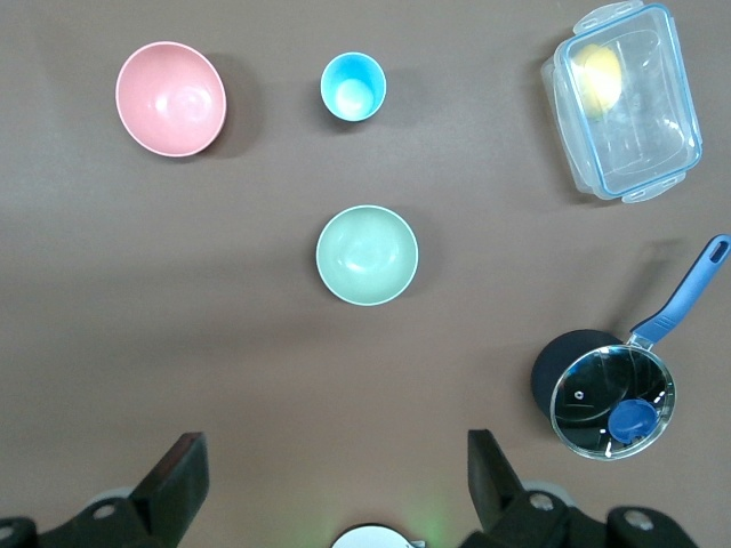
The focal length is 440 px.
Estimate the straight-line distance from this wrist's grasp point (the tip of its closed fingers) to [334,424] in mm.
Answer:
553

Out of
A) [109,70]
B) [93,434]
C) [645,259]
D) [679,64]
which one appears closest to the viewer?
[679,64]

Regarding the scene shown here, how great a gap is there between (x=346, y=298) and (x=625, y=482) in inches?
21.85

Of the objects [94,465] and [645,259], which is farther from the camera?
[94,465]

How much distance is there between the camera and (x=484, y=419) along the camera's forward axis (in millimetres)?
689

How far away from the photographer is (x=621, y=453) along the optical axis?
599mm

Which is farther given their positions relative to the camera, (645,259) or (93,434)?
(93,434)

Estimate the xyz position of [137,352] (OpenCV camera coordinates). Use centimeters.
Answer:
(-34.7, 11.5, 66.1)

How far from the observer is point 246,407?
2.231ft

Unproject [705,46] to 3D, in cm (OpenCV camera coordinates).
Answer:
(44.5, -30.3, 58.0)

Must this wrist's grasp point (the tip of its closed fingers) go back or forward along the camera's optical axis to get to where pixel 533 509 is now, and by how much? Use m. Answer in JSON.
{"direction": "back", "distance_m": 0.063}

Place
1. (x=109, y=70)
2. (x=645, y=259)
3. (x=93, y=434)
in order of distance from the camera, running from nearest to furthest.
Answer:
(x=109, y=70), (x=645, y=259), (x=93, y=434)

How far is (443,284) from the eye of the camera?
646 millimetres

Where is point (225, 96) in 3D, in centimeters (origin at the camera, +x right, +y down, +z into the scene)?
(-18.3, -23.0, 56.3)

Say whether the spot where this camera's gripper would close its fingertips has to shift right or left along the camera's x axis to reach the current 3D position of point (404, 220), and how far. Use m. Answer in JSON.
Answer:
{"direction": "right", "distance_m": 0.062}

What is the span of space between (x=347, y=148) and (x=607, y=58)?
1.133 feet

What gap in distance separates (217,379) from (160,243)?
219 mm

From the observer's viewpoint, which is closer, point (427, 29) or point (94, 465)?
point (427, 29)

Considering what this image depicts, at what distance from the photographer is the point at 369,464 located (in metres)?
0.703

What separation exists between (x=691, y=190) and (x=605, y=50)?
0.239m

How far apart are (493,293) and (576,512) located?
0.563m

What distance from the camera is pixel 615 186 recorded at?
0.574 metres

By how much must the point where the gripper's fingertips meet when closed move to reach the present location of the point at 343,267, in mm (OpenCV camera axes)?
(-24, -71, 458)

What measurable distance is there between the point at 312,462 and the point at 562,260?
49.4cm

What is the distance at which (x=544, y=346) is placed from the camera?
0.667 m

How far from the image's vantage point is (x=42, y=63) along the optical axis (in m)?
0.577

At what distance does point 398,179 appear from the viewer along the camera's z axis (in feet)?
2.019
